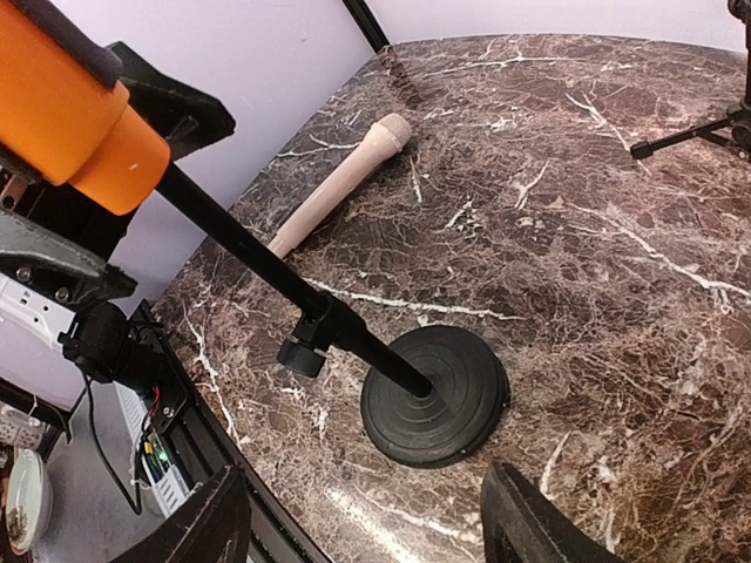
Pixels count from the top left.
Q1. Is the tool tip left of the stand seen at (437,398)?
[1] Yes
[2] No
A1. 1

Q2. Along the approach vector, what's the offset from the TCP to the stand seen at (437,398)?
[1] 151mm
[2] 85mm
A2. 1

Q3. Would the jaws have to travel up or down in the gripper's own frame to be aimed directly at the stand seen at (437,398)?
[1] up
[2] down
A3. 2

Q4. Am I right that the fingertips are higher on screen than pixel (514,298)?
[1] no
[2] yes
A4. 1

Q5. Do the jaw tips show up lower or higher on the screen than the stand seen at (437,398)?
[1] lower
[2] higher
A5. 1

